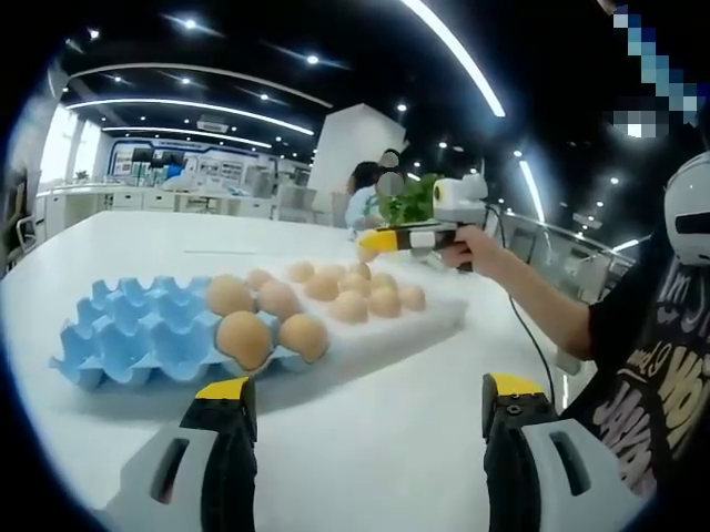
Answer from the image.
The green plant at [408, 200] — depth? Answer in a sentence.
The camera depth at the green plant at [408, 200] is 31.2 inches.
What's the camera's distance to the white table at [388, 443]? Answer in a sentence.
Seen from the camera, the white table at [388, 443] lies at a depth of 4.8 inches.
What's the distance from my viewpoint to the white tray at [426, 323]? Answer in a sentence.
The camera depth at the white tray at [426, 323] is 10.7 inches.
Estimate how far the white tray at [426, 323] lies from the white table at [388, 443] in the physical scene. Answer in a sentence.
The white table at [388, 443] and the white tray at [426, 323] are 6.6 inches apart.
